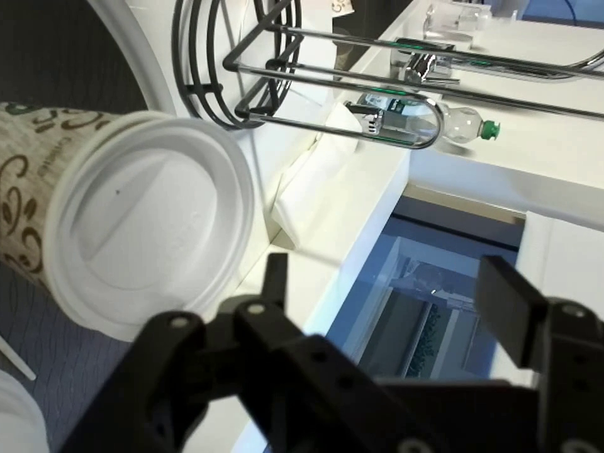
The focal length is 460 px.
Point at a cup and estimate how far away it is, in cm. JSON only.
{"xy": [81, 189], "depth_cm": 15.8}
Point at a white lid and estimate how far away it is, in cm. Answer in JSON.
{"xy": [145, 247], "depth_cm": 20.1}
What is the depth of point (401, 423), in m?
0.07
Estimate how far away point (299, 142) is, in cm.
60.8
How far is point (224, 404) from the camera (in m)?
0.48
